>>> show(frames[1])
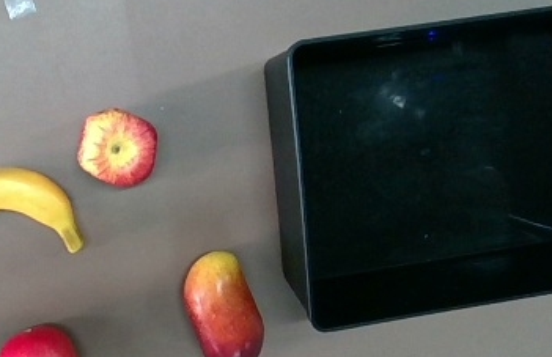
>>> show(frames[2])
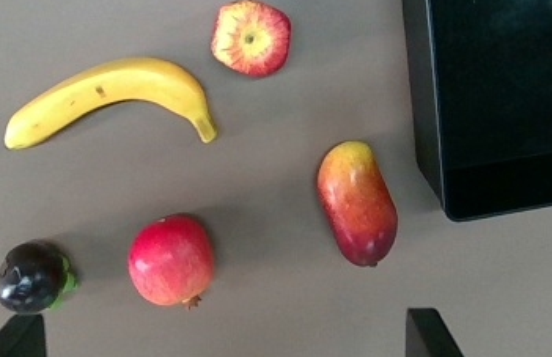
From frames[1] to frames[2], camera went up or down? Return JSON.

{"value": "down"}

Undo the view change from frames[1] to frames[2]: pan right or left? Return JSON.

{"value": "right"}

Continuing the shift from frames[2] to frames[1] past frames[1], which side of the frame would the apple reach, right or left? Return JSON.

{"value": "left"}

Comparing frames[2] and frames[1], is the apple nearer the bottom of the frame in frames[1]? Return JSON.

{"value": "yes"}

